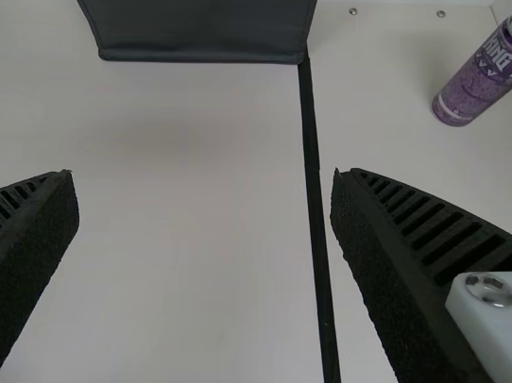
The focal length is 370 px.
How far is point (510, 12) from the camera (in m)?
0.558
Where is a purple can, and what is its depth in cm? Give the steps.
Pixel: (486, 72)
Opposite edges: (473, 54), (511, 88)
Size in the image = √((511 − 473)² + (88 − 54)²) = 51 px
Actual size ≈ 5.6 cm
Distance from the camera = focal length × actual size ÷ size in the image = 370 × 5.6 ÷ 51 = 40.6 cm
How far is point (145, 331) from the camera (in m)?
0.390
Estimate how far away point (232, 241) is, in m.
0.431
